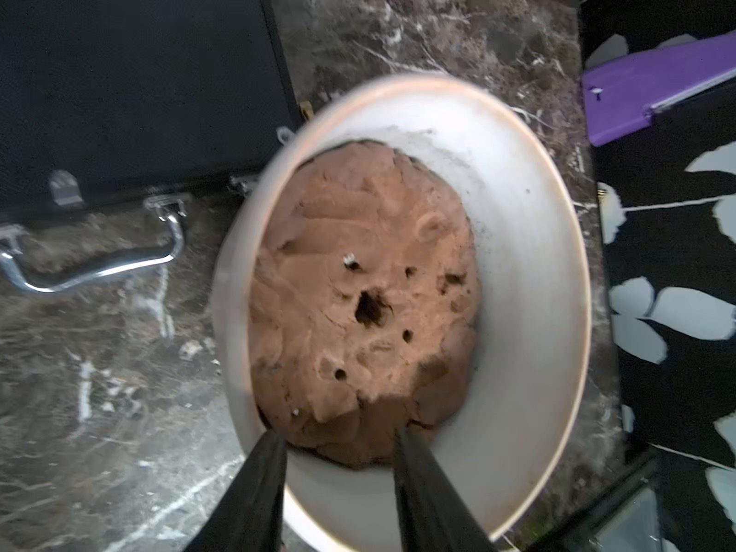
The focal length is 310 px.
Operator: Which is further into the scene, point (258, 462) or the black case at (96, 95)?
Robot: The black case at (96, 95).
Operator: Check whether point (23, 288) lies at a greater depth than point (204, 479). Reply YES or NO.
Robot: NO.
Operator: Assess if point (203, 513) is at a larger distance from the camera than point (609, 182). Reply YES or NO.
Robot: NO.
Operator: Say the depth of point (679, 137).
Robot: 20.2 inches.
